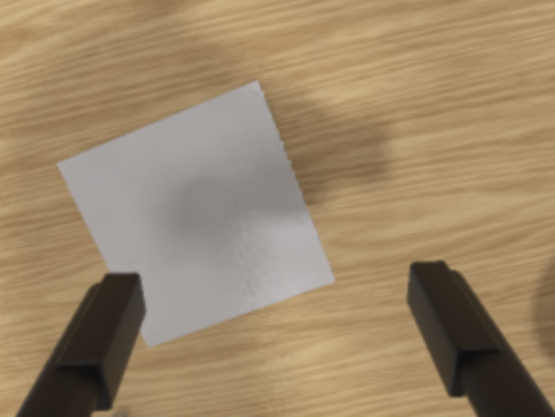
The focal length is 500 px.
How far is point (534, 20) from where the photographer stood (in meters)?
0.187

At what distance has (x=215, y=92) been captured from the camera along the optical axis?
0.195 m

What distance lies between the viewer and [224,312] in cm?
20.9

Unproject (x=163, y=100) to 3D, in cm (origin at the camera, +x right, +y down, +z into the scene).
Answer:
(-4.4, -4.2, 19.7)

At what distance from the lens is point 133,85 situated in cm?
19.6

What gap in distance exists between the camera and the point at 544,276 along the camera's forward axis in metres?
0.208

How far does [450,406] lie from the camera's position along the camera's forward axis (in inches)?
8.76

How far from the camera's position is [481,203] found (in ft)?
0.664

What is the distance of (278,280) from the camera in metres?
0.205

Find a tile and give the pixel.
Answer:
[201, 215]
